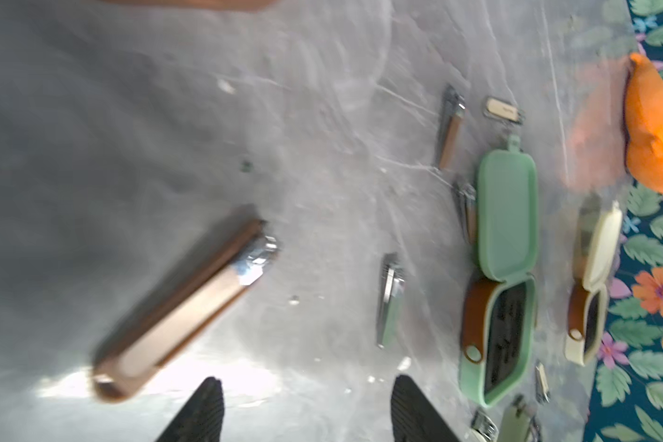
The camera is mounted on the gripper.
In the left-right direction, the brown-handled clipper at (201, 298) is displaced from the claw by 4.6 centimetres to the left.
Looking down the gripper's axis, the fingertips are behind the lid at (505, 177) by 21.6 centimetres.
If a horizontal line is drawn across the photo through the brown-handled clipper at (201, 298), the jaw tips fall below it.
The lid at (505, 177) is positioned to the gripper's right.
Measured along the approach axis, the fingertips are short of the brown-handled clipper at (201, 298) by 3.8 centimetres.
